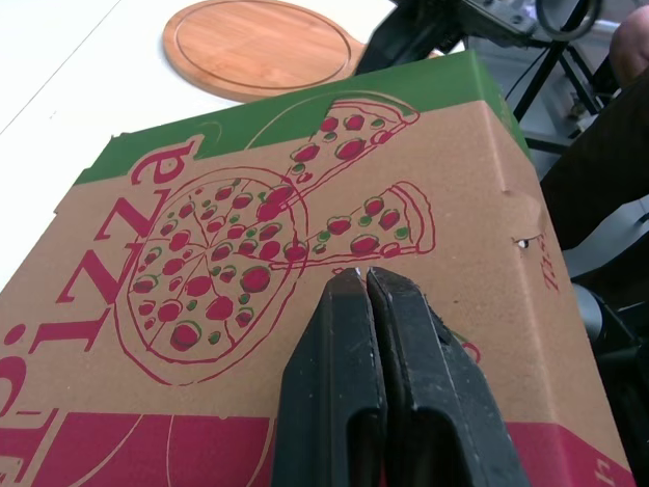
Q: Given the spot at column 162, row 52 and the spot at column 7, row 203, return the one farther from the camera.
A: spot at column 162, row 52
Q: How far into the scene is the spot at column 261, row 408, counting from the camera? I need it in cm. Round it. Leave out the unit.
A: 10
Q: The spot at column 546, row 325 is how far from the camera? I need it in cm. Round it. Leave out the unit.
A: 10
